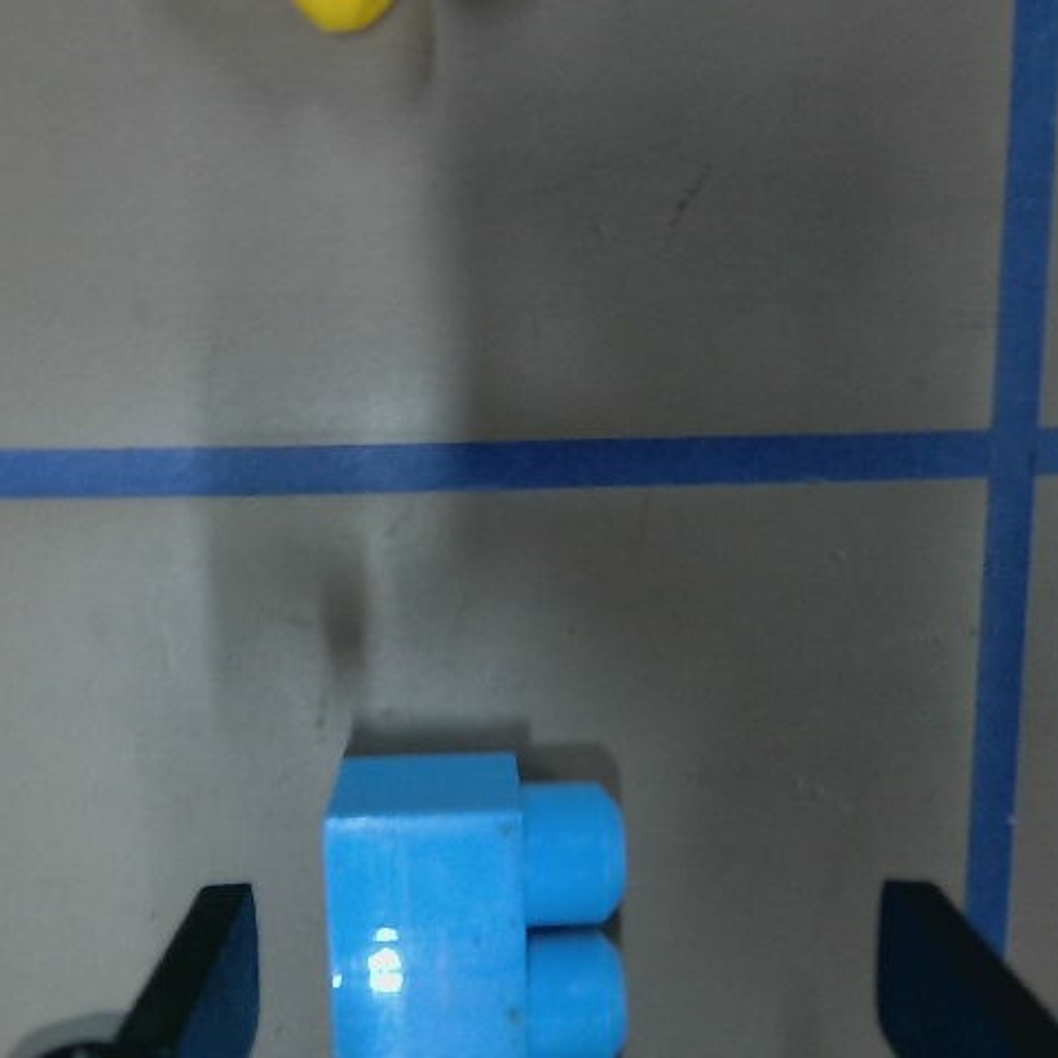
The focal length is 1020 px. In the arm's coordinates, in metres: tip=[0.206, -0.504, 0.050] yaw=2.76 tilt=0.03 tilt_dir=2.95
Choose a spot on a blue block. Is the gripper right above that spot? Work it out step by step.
Blue block: at (452, 858)
Where the gripper would land: (554, 804)
Gap right in the picture ≈ -0.019 m
Gap up in the picture ≈ -0.006 m
Picture right, in the arm's axes = (cos(yaw), sin(yaw)) = (cos(2.76), sin(2.76)) = (-0.928, 0.372)
Picture up, in the arm's axes = (-sin(yaw), cos(yaw)) = (-0.372, -0.928)
Move = gap right · picture right + gap up · picture up = -0.019 · (-0.928, 0.372) + (-0.006) · (-0.372, -0.928) = (0.020, -0.001) m
Target = tip + move = (0.206, -0.504) + (0.020, -0.001) = (0.226, -0.505) m
Distance to move = √(0.020² + (-0.001)²) = 0.02002 m
Lined up (within 0.02 m)? 0.02002 ≥ 0.02, so no
